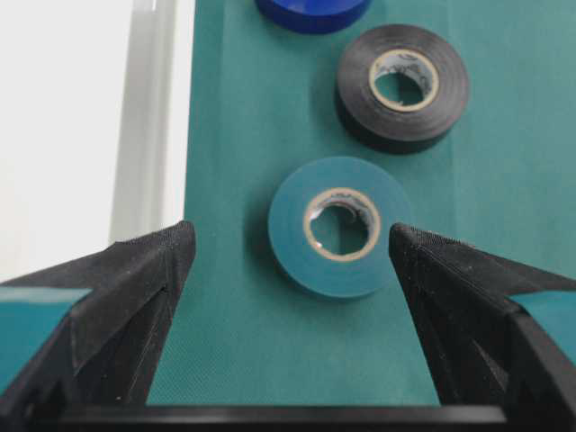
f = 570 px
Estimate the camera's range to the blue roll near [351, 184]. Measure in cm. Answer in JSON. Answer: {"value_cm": 28.5}
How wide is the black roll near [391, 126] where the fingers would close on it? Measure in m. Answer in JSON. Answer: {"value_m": 0.070}
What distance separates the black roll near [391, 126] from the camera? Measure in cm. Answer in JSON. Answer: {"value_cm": 29.5}
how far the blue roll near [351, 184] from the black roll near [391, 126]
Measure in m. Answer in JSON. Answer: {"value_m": 0.038}
